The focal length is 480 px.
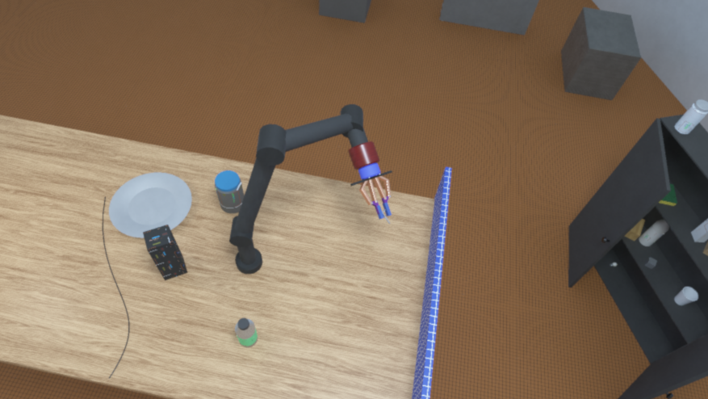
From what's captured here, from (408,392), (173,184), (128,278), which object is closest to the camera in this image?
(408,392)

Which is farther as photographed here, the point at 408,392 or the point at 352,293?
the point at 352,293

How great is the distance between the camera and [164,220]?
1.59 meters

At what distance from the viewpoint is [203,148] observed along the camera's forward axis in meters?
2.85

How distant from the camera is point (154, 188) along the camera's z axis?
1664mm

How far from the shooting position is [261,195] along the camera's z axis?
119.7 cm

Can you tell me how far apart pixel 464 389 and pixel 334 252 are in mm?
1051

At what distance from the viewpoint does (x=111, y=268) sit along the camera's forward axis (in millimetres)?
1488

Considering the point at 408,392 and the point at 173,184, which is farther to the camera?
the point at 173,184

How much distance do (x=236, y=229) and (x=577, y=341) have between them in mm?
1810

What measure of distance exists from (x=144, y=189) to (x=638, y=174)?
6.402ft

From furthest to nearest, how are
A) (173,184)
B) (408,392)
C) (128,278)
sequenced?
1. (173,184)
2. (128,278)
3. (408,392)

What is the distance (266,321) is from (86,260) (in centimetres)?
59.8

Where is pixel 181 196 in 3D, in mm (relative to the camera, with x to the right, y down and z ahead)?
(-586, -10, 1645)

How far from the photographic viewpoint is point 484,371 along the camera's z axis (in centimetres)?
220.7

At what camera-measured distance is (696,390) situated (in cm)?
222.3

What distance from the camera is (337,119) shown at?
4.068 feet

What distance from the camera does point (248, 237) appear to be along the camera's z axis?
1339 millimetres

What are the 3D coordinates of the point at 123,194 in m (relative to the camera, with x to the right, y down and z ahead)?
(-0.774, -0.018, 1.633)

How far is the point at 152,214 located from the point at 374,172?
0.80m

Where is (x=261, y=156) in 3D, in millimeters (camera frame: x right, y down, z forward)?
(-200, -94, 1052)

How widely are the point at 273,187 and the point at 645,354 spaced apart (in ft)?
6.36
